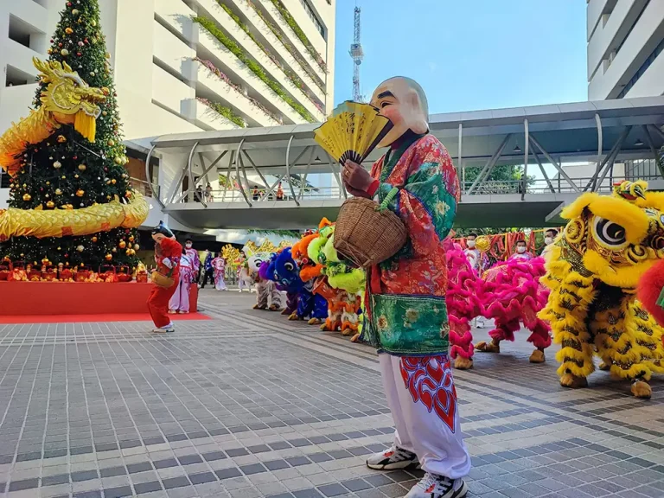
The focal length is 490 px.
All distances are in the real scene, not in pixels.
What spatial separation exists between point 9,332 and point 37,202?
373 cm

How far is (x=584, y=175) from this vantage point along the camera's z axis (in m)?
37.0

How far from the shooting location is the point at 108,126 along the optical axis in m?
10.5

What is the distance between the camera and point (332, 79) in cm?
5112

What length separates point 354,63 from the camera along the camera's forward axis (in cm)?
6062

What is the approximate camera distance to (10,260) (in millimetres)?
9305

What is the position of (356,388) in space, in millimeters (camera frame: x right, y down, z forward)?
(223, 1264, 4426)

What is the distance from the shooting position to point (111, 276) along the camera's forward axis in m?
9.84

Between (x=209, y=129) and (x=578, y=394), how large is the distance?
85.5 ft

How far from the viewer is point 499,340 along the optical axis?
22.0ft

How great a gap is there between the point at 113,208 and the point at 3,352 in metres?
4.93

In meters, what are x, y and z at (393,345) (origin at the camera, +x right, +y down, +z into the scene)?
(0.29, 0.46, 2.32)

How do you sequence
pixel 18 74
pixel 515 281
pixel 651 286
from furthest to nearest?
pixel 18 74 > pixel 515 281 > pixel 651 286

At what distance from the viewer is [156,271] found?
7.28 metres

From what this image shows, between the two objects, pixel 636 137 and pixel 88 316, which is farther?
pixel 636 137

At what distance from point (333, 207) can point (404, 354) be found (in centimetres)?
1844

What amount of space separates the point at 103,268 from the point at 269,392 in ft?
23.8

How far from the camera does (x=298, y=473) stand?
2.56m

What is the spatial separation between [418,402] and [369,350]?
14.2 ft

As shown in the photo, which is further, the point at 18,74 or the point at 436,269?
the point at 18,74

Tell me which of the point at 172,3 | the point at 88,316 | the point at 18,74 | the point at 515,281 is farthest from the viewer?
the point at 172,3

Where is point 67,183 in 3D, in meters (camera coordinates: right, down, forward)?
(-5.31, -1.31, 9.80)

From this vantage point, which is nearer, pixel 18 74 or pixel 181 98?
pixel 18 74
